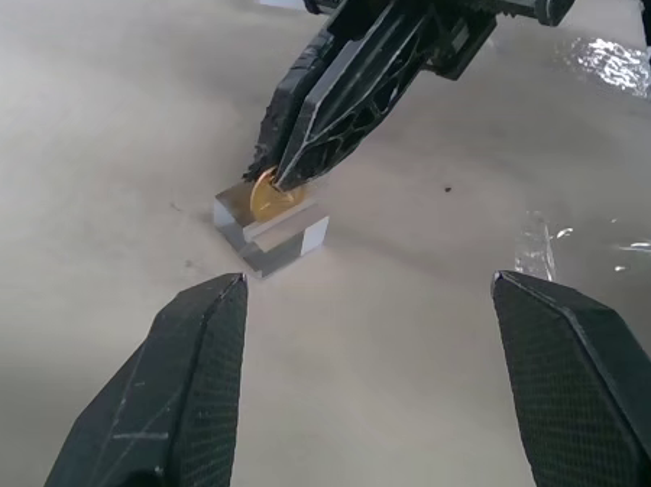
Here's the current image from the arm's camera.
In the actual world, pixel (469,23) is how far from pixel (19,119)? Reply in plain English.
Pixel (469,23) and pixel (19,119) sit about 6.5 inches from each other.
Give a pixel on a gold coin, and its distance along the optical axis in inches.
(271,195), 7.6 inches
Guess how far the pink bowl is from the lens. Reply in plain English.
I'd need a view that shows the pink bowl, and this one doesn't.
Of pixel (460,146) and pixel (318,353), which sits deeper in the scene? Reply in plain English.
Of pixel (460,146) and pixel (318,353), the more distant from the viewpoint is pixel (460,146).
